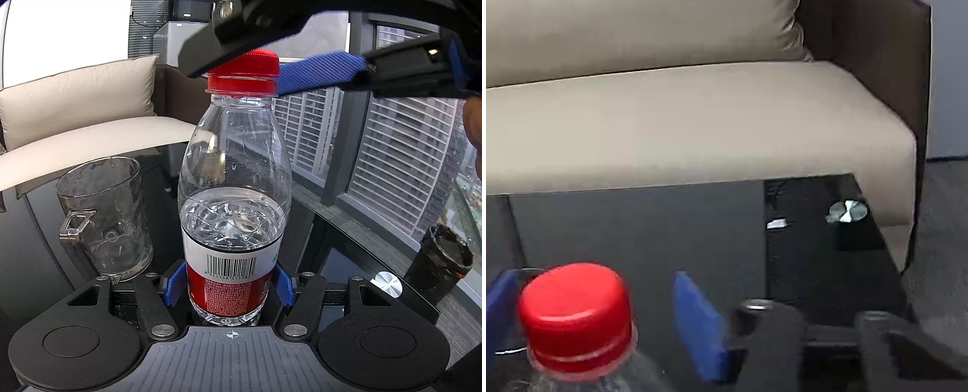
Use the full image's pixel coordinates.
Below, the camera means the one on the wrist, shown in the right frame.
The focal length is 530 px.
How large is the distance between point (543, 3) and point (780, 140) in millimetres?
735

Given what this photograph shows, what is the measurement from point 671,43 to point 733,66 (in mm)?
181

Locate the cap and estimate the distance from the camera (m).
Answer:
(576, 318), 0.126 m

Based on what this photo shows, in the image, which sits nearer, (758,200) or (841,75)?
(758,200)

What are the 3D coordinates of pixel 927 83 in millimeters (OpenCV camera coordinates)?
(339, -175, 838)

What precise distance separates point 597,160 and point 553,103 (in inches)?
12.41

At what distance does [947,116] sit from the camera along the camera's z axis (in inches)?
64.73

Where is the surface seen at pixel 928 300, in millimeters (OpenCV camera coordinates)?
(459, 232, 1132)

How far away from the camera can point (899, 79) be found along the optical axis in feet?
2.99

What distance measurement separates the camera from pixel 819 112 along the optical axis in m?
0.94

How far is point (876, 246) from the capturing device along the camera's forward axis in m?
0.52

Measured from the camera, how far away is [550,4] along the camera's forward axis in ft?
3.94

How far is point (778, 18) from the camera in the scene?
1.26 metres

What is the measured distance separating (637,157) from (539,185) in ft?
0.54

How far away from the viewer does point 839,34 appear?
1.32 m

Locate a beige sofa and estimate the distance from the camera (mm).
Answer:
[527,101], 1087 mm

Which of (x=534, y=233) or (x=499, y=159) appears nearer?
(x=534, y=233)

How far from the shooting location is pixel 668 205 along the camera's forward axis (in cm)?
60.9

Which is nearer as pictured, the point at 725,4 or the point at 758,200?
the point at 758,200
